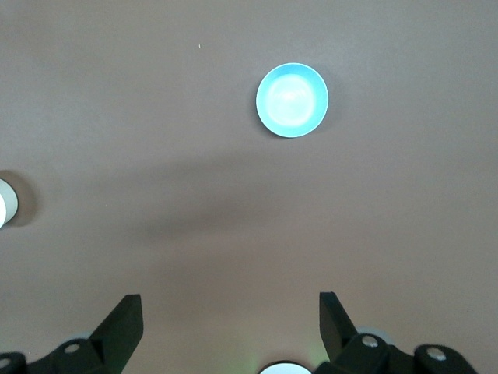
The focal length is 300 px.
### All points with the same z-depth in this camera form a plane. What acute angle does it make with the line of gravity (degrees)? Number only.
75

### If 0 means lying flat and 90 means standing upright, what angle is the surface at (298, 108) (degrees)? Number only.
2

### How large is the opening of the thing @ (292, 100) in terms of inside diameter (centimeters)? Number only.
11

